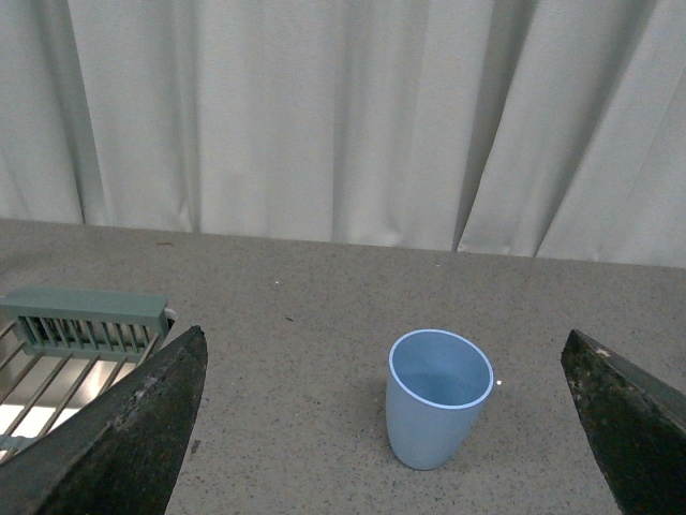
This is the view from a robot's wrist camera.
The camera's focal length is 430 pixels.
(1) At which pixel can you see a pale green slatted rack, and how far away, in centimetres?
Solution: x=74, y=332, 48.9cm
